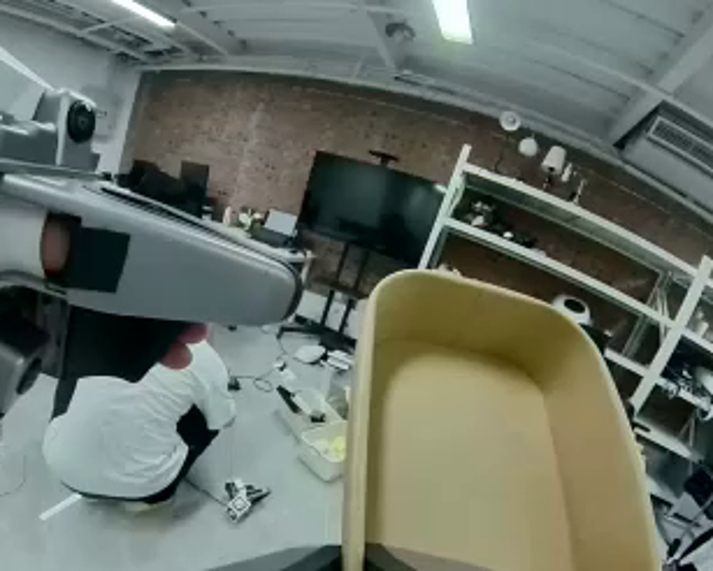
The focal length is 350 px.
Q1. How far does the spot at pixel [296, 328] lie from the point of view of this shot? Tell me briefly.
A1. The depth of the spot at pixel [296, 328] is 3.28 m.

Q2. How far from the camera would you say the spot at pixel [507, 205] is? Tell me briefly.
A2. The depth of the spot at pixel [507, 205] is 2.91 m.

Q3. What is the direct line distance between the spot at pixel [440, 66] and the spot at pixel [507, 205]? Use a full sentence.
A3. A straight line from the spot at pixel [440, 66] to the spot at pixel [507, 205] would be 1.40 m long.

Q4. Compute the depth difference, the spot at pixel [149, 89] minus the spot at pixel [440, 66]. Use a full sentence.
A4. In this image, the spot at pixel [149, 89] is behind the spot at pixel [440, 66] by roughly 1.27 m.

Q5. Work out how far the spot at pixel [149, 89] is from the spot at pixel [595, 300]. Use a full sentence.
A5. distance from the spot at pixel [149, 89] to the spot at pixel [595, 300] is roughly 5.75 m

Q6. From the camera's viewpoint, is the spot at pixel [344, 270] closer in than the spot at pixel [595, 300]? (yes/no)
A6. no

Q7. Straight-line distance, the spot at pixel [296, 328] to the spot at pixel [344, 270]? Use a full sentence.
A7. In the real scene, the spot at pixel [296, 328] and the spot at pixel [344, 270] are separated by 0.71 m, point to point.

